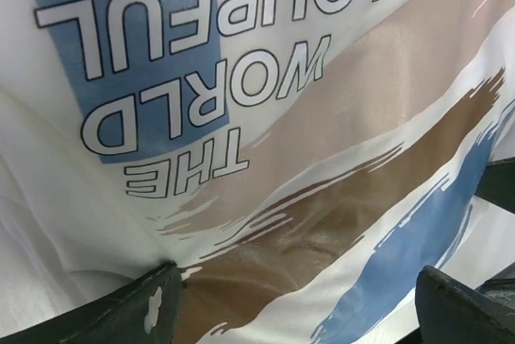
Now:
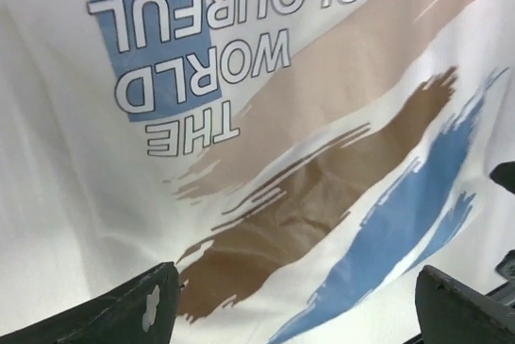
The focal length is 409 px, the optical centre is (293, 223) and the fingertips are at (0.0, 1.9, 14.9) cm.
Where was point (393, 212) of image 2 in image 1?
[414, 233]
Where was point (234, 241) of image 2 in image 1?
[225, 268]
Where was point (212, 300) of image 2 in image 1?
[201, 325]
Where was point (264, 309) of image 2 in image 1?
[260, 340]
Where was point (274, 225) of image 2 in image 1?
[275, 252]
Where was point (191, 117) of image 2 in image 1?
[187, 154]
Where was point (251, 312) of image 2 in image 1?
[244, 342]
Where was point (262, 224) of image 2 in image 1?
[260, 251]
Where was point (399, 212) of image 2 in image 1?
[421, 233]
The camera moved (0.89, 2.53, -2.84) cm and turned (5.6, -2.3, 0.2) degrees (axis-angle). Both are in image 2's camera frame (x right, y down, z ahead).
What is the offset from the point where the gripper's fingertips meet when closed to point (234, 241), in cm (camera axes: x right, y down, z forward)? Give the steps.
Match in image 1: (225, 268)
Lens distortion: small
Corrected for the turn = (225, 268) rotated by (-5.6, 2.3, -0.2) degrees = (241, 309)
Disparity in y = 309 - 241 = 68 px
Pixels from centre = 309 - 223 = 86 px
Depth = (focal length · move down - pixels from centre · move ahead) / disparity = (409 · 2.53 - 86 · (-2.84)) / 68 = (1034.77 - (-244.24)) / 68 = 1279.01 / 68 = 18.8 cm
Right of the camera = (x - centre x) · depth / focal length = (234 - 293) · 18.8 / 409 = -2.7 cm
Down from the camera = (y - centre y) · depth / focal length = (241 - 223) · 18.8 / 409 = 0.8 cm
Offset = (right, down, depth) - fingertips = (-2.7, 0.8, 18.8) - (0.0, 1.9, 14.9) = (-2.7, -1.1, 3.9) cm
Is that point where the fingertips would close? no
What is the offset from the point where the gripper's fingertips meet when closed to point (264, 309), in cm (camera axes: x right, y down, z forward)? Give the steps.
Match in image 1: (260, 340)
Lens distortion: small
Corrected for the turn = (260, 340) rotated by (-5.6, 2.3, -0.2) degrees = (276, 384)
Disparity in y = 384 - 309 = 75 px
Pixels from centre = 384 - 223 = 161 px
Depth = (focal length · move down - pixels from centre · move ahead) / disparity = (409 · 2.53 - 161 · (-2.84)) / 75 = (1034.77 - (-457.24)) / 75 = 1492.01 / 75 = 19.9 cm
Right of the camera = (x - centre x) · depth / focal length = (264 - 293) · 19.9 / 409 = -1.4 cm
Down from the camera = (y - centre y) · depth / focal length = (309 - 223) · 19.9 / 409 = 4.2 cm
Offset = (right, down, depth) - fingertips = (-1.4, 4.2, 19.9) - (0.0, 1.9, 14.9) = (-1.4, 2.3, 5.0) cm
Is that point where the fingertips would close? no
